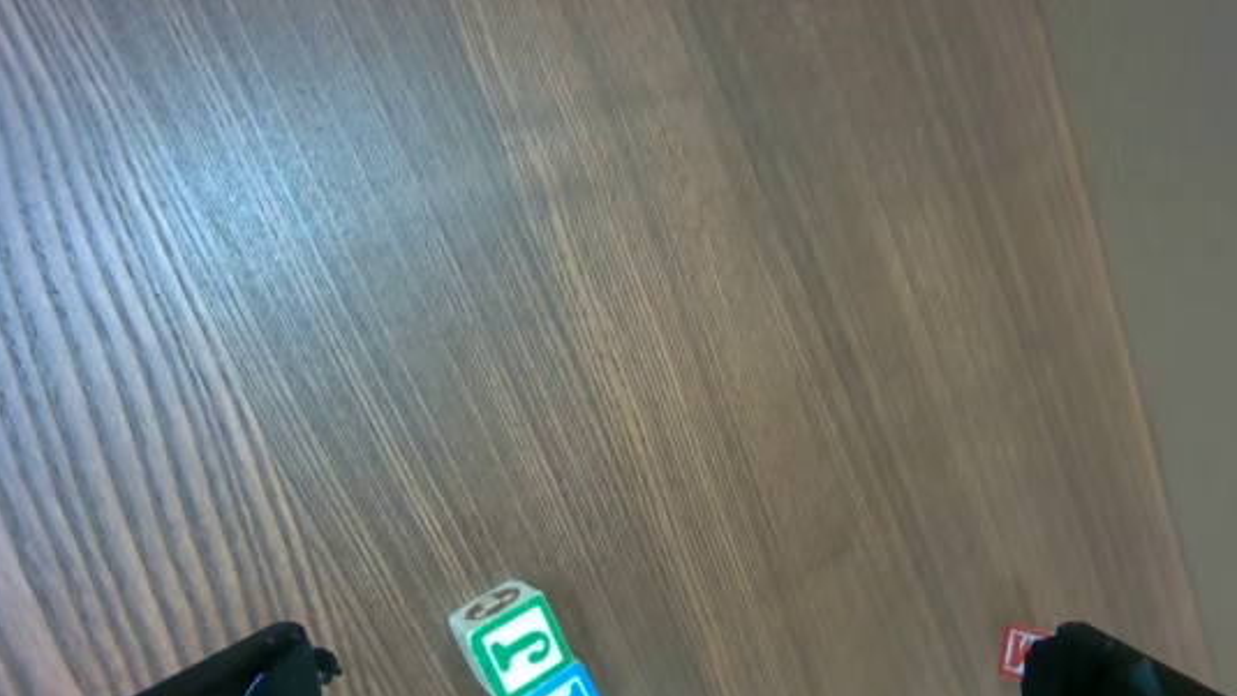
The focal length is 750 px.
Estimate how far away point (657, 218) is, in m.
0.330
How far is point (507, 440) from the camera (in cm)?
29.1
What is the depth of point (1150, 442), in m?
0.516
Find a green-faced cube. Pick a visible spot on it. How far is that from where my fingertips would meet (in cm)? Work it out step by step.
Where the fingertips would meet: pixel (678, 663), depth ≈ 9.5 cm
Green-faced cube: pixel (507, 630), depth ≈ 25.8 cm
Forward = object depth − fingertip depth = 25.8 − 9.5 = 16.3 cm
Right of the fingertips ≈ -6.0 cm
Down from the fingertips ≈ 4.6 cm
Distance = √(forward² + right² + down²) = √(16.3² + (-6.0)² + 4.6²) = 18.0 cm
